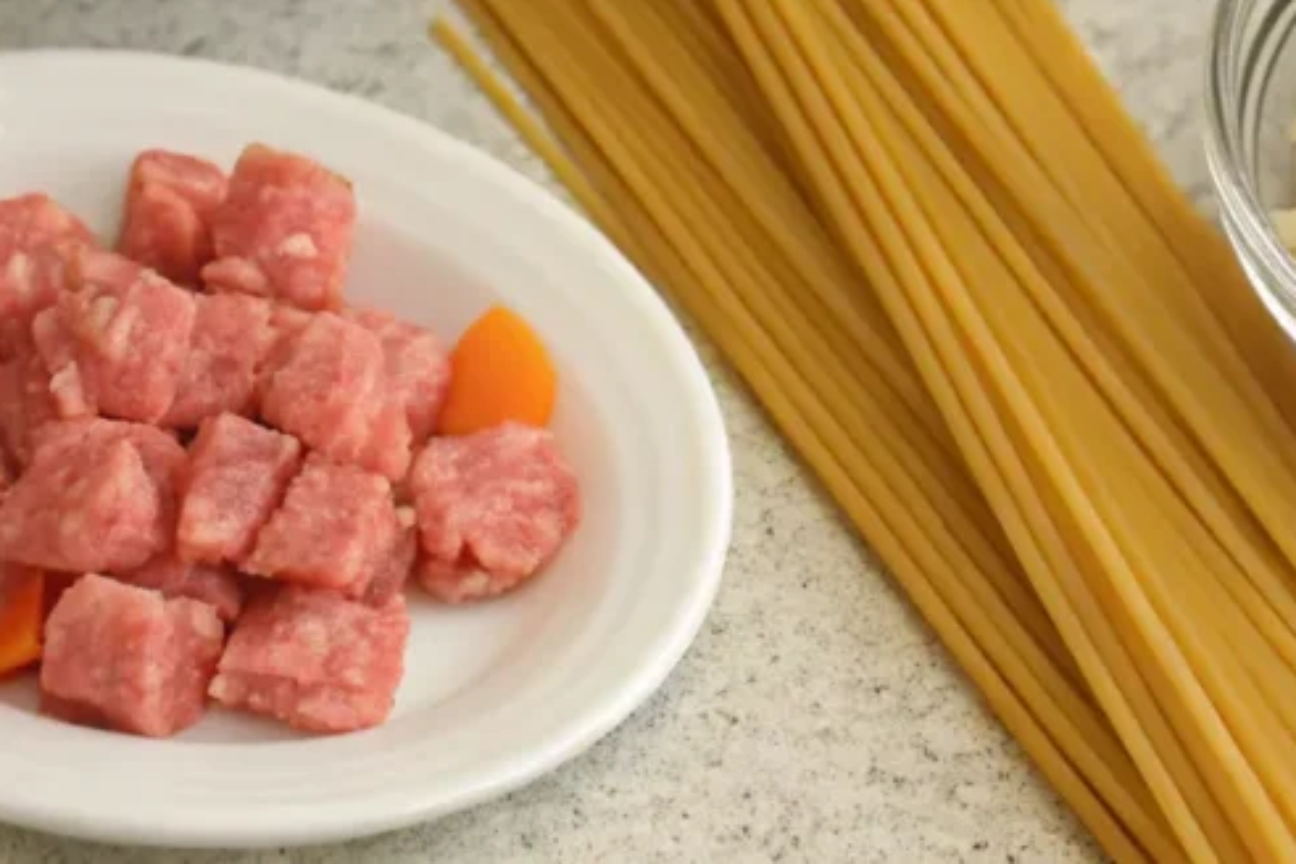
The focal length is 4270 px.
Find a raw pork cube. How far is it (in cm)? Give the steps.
Location: (314, 659)
Edges: (217, 670), (401, 654)
Span in pixels = sqrt((401 - 217)^2 + (670 - 654)^2) = 185 px
True span ≈ 2.5 cm
Depth = focal length * true span / span in pixels = 4270 * 2.5 / 185 = 57.7 cm
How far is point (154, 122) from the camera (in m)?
0.629
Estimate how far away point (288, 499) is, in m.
0.570
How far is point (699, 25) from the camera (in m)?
0.653
